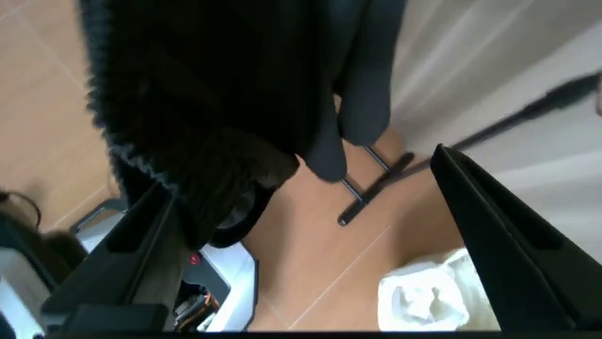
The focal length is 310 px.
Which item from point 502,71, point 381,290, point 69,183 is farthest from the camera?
point 69,183

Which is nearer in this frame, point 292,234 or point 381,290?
point 381,290

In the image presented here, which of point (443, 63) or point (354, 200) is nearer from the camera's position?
point (443, 63)

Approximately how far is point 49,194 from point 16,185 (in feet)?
0.384

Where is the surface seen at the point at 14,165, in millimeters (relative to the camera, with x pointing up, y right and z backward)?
(20, -1039, -1091)

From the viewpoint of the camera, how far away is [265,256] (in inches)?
44.64

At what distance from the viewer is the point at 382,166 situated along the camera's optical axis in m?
1.232

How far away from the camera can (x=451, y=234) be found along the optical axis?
47.45 inches

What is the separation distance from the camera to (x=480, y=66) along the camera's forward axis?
0.771 metres

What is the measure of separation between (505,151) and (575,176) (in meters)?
0.166

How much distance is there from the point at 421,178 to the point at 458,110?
42.3 centimetres

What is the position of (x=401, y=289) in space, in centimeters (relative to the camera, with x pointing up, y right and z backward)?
(-33.1, 27.9, -85.1)

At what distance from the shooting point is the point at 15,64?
116.8 centimetres

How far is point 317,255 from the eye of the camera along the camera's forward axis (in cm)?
114.6

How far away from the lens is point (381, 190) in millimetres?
1198

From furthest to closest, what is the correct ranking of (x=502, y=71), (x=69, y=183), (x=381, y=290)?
(x=69, y=183)
(x=381, y=290)
(x=502, y=71)

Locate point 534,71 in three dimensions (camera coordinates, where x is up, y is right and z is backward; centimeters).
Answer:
(20.3, 47.6, -61.8)

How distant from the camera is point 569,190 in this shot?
2.636 ft

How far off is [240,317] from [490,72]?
3.021 feet

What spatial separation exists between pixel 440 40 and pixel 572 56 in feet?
0.832

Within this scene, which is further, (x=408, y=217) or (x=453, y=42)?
(x=408, y=217)

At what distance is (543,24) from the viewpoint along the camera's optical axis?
1.910 feet

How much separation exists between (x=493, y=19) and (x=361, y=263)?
0.859 meters
